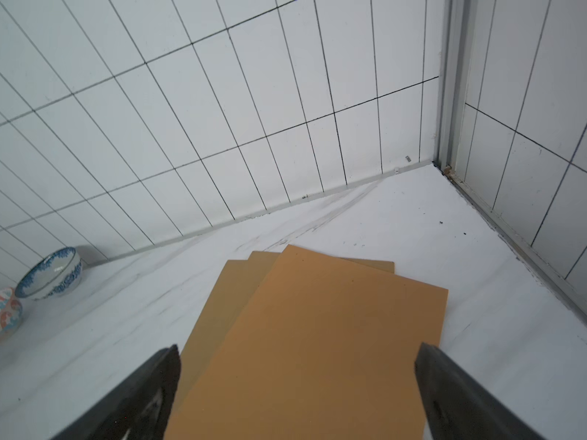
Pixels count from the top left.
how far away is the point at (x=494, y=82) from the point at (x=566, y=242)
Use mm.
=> Approximately 210 millimetres.
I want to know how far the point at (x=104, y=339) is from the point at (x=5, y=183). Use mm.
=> Approximately 345 millimetres.
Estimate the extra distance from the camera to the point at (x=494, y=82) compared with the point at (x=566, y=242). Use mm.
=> Approximately 44 millimetres.
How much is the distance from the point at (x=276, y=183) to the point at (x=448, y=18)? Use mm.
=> Approximately 353 millimetres.
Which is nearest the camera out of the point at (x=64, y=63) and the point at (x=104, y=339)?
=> The point at (x=64, y=63).
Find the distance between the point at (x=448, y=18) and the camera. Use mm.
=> Approximately 339 millimetres.
